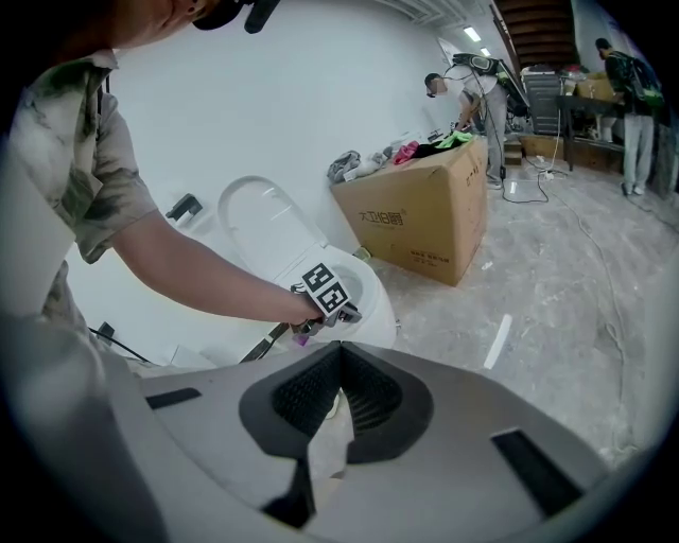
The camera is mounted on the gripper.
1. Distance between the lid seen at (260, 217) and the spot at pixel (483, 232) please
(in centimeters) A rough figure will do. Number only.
139
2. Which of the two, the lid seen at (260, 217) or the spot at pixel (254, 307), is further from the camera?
lid seen at (260, 217)
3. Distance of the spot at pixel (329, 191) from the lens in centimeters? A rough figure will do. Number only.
113
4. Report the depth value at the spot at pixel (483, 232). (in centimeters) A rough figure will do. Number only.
88
